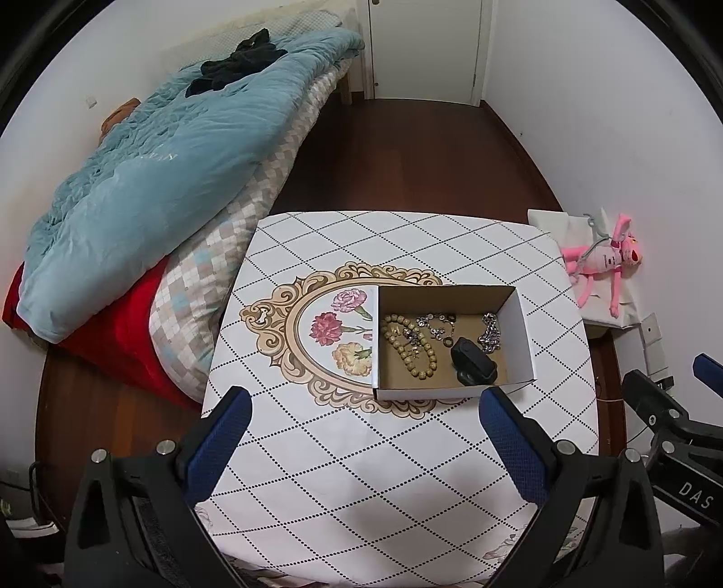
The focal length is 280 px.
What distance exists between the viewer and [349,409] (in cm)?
32.2

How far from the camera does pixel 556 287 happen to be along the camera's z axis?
384 millimetres

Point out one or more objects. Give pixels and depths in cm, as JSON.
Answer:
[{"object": "white diamond-patterned cloth", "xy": [344, 452], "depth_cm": 29.6}]

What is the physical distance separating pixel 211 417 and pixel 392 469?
266 mm

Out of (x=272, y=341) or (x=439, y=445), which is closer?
(x=439, y=445)

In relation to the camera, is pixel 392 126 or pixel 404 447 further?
pixel 392 126

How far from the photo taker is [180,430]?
682mm

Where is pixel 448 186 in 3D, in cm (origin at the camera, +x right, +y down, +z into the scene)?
(40.3, -56.7, 118.2)

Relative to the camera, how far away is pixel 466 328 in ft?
1.184

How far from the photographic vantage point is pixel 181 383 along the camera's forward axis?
0.389 metres

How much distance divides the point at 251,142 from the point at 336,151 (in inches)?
40.91

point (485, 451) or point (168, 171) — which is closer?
point (485, 451)

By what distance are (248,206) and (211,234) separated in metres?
0.106

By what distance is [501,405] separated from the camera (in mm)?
92

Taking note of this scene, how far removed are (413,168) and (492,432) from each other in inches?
54.79

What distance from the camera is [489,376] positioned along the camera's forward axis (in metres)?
0.285

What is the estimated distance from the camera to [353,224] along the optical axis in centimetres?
46.4

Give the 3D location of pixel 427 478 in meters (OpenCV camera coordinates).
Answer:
(0.075, 0.201, 0.275)
